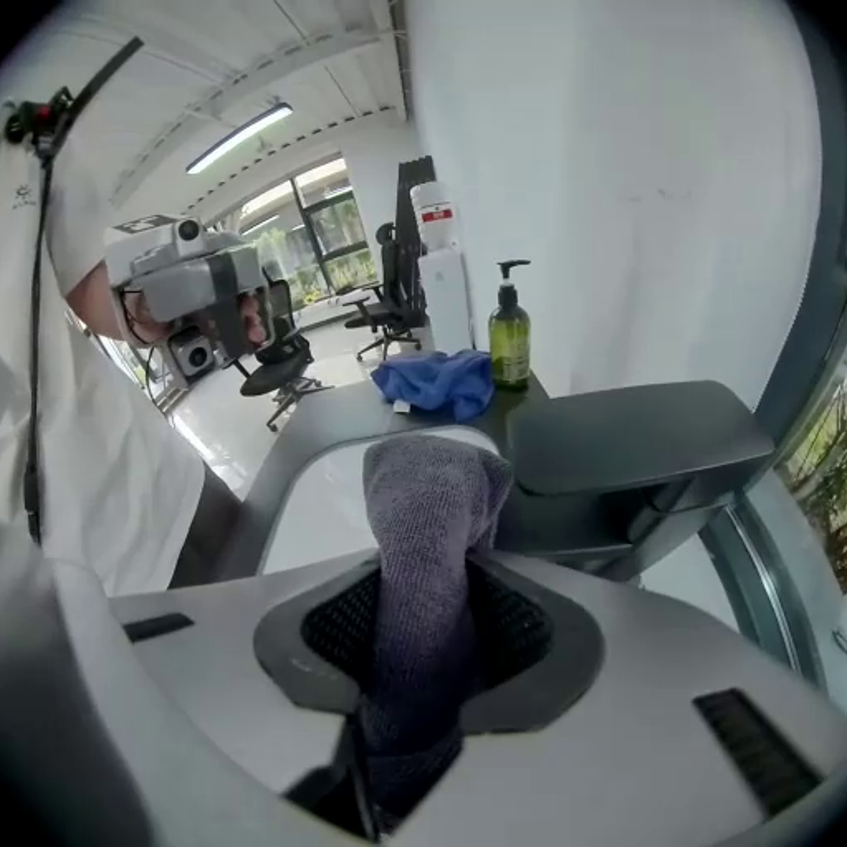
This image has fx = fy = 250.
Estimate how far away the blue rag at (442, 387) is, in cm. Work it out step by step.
True span ~ 18.6 cm
Endpoints: (380, 392), (494, 384)
Apparent span = sqrt((494 - 380)**2 + (392 - 384)**2) = 114 px
Depth = focal length * true span / apparent span = 250 * 18.6 / 114 = 40.8 cm
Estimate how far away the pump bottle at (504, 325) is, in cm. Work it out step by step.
True span ~ 5.7 cm
Endpoints: (488, 325), (530, 325)
Apparent span = 530 - 488 = 42 px
Depth = focal length * true span / apparent span = 250 * 5.7 / 42 = 33.9 cm
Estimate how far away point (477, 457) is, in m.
0.110
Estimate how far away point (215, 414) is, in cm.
243.0
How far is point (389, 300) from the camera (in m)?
1.988
